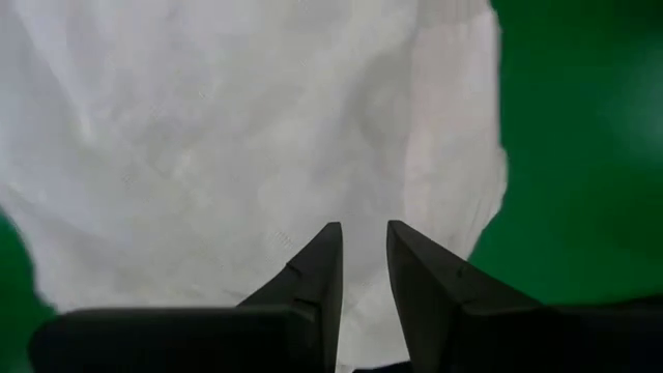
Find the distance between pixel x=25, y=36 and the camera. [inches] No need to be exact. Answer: It's 6 inches away.
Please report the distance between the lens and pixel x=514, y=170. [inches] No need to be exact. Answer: I'd say 8 inches.
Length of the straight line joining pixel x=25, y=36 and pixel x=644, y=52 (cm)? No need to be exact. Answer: I'd say 35 centimetres.
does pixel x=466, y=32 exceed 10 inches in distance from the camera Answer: Nope
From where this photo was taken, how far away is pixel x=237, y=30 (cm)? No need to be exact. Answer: About 17 centimetres.
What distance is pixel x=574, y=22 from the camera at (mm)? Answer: The depth is 197 millimetres.
